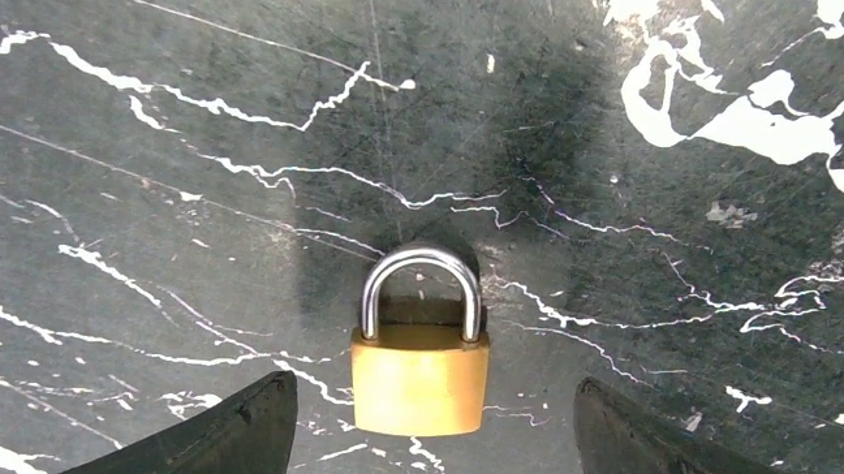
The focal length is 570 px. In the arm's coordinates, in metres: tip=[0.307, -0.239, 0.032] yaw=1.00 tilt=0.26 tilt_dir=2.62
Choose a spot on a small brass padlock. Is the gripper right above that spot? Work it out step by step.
Small brass padlock: at (418, 361)
Spot straight below the gripper: (432, 384)
Gap right in the picture ≈ -0.004 m
Gap up in the picture ≈ 0.008 m
Picture right, in the arm's axes = (cos(yaw), sin(yaw)) = (cos(1.00), sin(1.00)) = (0.540, 0.841)
Picture up, in the arm's axes = (-sin(yaw), cos(yaw)) = (-0.841, 0.540)
Move = gap right * picture right + gap up * picture up = -0.004 * (0.540, 0.841) + 0.008 * (-0.841, 0.540) = (-0.009, 0.001) m
New position = tip + move = (0.307, -0.239) + (-0.009, 0.001) = (0.298, -0.238) m
Length of the move = sqrt((-0.009)^2 + 0.001^2) = 0.009 m
Lined up (within 0.02 m)? 0.009 < 0.02, so yes
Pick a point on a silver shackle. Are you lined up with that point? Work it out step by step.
Silver shackle: at (416, 253)
Spot straight below the gripper: (432, 384)
Gap right in the picture ≈ -0.004 m
Gap up in the picture ≈ 0.034 m
Picture right, in the arm's axes = (cos(yaw), sin(yaw)) = (cos(1.00), sin(1.00)) = (0.540, 0.841)
Picture up, in the arm's axes = (-sin(yaw), cos(yaw)) = (-0.841, 0.540)
Move = gap right * picture right + gap up * picture up = -0.004 * (0.540, 0.841) + 0.034 * (-0.841, 0.540) = (-0.031, 0.015) m
New position = tip + move = (0.307, -0.239) + (-0.031, 0.015) = (0.276, -0.224) m
Length of the move = sqrt((-0.031)^2 + 0.015^2) = 0.034 m
Lined up (within 0.02 m)? 0.034 >= 0.02, so no
